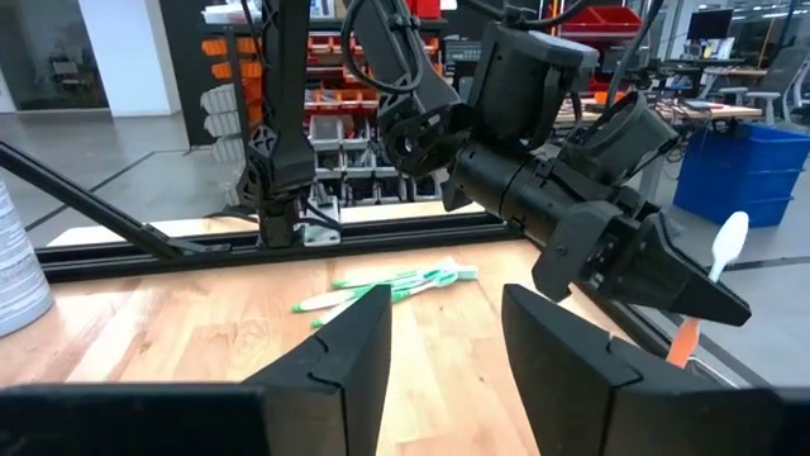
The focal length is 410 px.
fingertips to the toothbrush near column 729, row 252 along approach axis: 106 millimetres
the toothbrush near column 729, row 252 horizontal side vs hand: Right
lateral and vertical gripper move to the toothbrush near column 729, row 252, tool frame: 166 millimetres to the right, then 34 millimetres down
